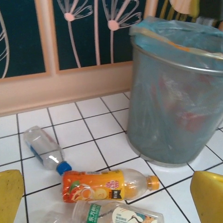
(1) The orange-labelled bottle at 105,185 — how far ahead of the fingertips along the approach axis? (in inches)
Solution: about 7.6 in
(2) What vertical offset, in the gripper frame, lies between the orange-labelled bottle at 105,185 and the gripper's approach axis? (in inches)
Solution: down 8.6 in
